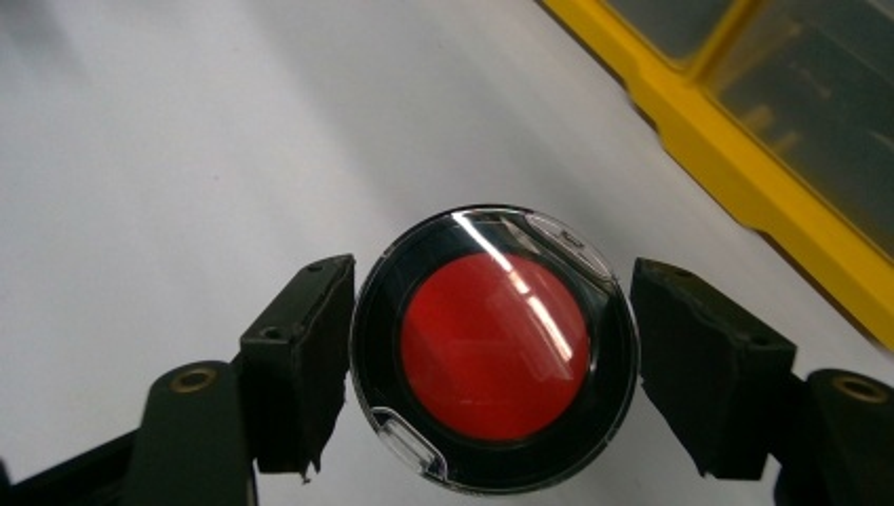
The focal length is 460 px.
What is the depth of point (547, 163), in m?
0.206
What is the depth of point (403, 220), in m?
0.198
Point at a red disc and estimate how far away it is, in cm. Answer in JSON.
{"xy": [494, 342], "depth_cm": 8.0}
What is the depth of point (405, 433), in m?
0.077
